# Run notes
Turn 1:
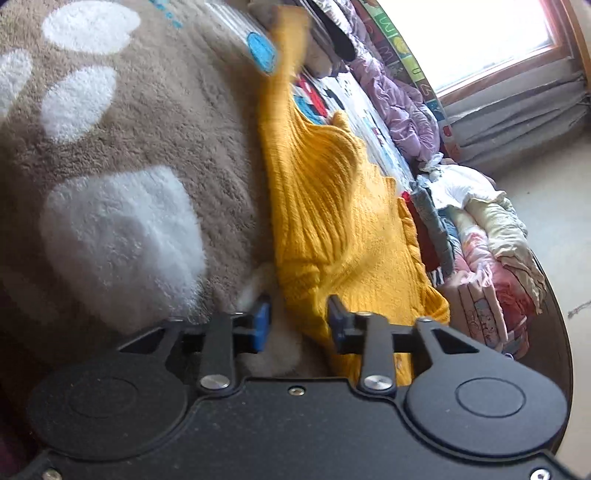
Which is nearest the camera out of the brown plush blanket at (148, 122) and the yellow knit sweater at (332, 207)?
The brown plush blanket.
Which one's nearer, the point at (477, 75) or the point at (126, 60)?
The point at (126, 60).
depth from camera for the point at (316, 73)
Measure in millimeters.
Approximately 465 mm.
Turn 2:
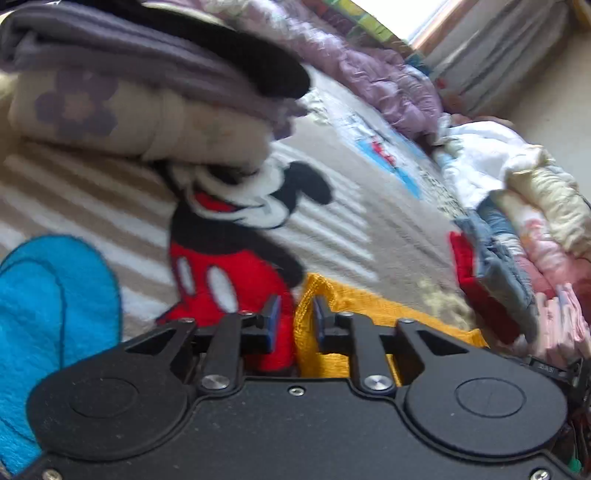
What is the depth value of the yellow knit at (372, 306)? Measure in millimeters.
Approximately 206 mm.
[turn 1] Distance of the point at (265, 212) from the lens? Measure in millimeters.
Approximately 180 mm.
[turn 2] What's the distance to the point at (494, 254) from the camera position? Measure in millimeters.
Approximately 347 mm.
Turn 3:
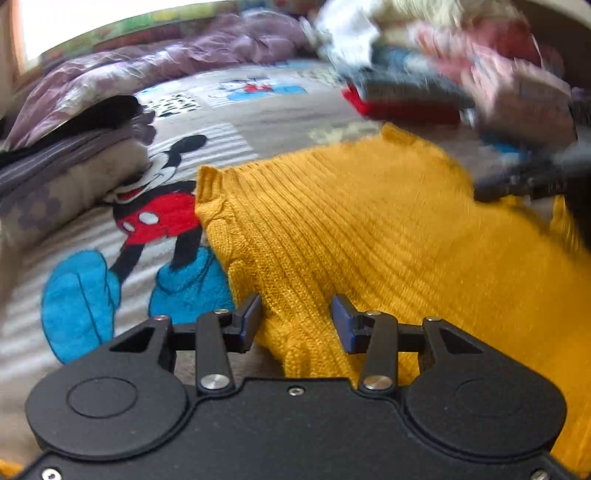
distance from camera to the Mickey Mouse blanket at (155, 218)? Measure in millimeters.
Approximately 229 mm.
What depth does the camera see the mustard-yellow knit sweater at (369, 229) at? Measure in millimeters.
Approximately 195 mm.
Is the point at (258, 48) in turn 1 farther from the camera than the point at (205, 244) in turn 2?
Yes.
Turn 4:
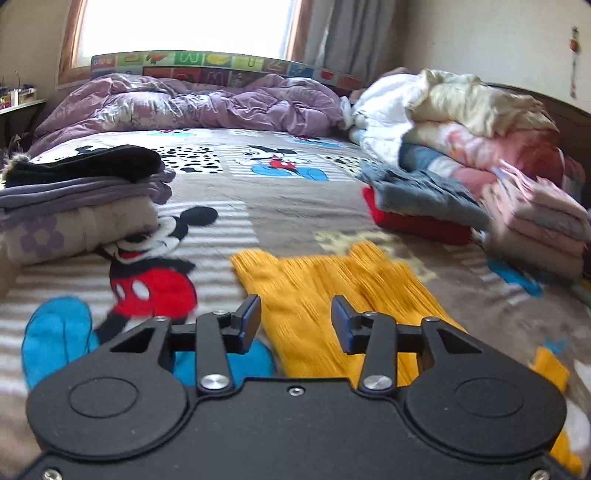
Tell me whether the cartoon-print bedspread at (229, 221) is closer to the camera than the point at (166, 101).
Yes.
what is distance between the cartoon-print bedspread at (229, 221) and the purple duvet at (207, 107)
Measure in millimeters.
Approximately 1034 mm.
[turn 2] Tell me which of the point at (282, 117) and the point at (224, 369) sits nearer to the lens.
The point at (224, 369).
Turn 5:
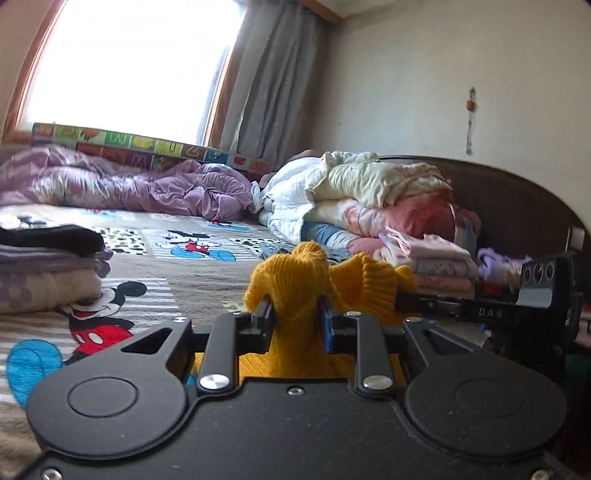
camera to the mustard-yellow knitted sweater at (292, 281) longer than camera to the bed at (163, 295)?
No.
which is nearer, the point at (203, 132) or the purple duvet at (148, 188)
The purple duvet at (148, 188).
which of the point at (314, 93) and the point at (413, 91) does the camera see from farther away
The point at (314, 93).
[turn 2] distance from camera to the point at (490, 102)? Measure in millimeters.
Approximately 1335 mm.
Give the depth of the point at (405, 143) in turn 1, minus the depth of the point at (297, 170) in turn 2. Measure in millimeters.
1129 mm.
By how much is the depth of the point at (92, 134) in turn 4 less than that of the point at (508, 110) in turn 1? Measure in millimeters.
525 mm.
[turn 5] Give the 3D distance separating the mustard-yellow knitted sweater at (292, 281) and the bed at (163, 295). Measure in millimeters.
Approximately 362 mm.
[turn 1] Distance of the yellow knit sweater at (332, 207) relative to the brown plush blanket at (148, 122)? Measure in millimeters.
Approximately 133 mm.
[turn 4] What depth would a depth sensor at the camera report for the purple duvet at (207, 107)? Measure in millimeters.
Approximately 1157 mm.
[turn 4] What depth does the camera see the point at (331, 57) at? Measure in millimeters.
Approximately 1535 mm.
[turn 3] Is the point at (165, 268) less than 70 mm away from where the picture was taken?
No.
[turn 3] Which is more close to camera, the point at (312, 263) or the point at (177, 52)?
The point at (312, 263).
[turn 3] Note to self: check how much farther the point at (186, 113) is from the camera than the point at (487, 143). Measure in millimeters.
Approximately 122 mm.
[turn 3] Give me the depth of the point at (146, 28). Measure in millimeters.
Approximately 1021 mm.
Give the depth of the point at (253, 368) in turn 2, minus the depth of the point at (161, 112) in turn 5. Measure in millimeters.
-1451 mm.
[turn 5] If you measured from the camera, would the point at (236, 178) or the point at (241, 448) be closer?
The point at (241, 448).
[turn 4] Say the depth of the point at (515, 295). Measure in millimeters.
Approximately 319 mm.
